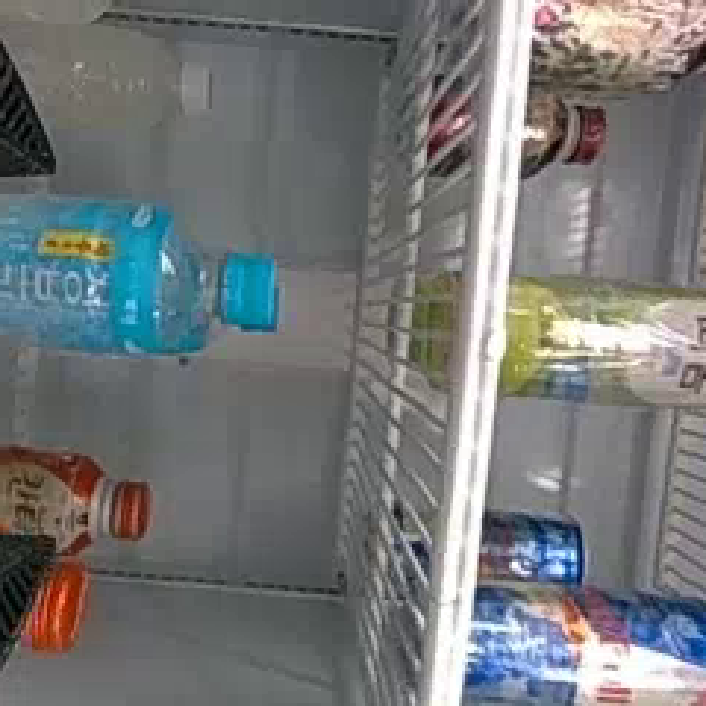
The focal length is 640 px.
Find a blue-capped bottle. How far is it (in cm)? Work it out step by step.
Location: (51, 272)
Edges: (12, 338), (22, 197)
Size in the image = √((22 - 12)² + (338 - 197)²) = 141 px
Physical size ≈ 5.8 cm
Depth = focal length · physical size / size in the image = 640 · 5.8 / 141 = 26.3 cm
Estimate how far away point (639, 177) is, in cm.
56.0
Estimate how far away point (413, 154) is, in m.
0.375
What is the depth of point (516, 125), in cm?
21.1
